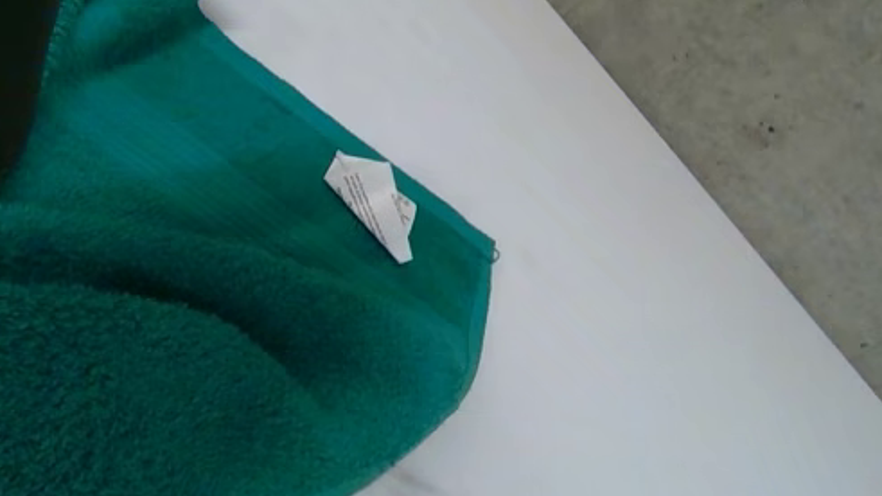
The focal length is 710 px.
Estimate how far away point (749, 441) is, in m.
0.402
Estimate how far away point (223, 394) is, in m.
0.189
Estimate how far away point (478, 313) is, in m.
0.316
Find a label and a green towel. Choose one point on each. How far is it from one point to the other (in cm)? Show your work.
Label: at (374, 202), depth ≈ 31.0 cm
Green towel: at (97, 403), depth ≈ 15.7 cm
Difference across the image ≈ 6.6 cm
Depth difference = 31.0 - 15.7 = 15.3 cm
Straight-line distance = √(difference across the image² + depth difference²) = √(6.6² + 15.3²) = 16.7 cm
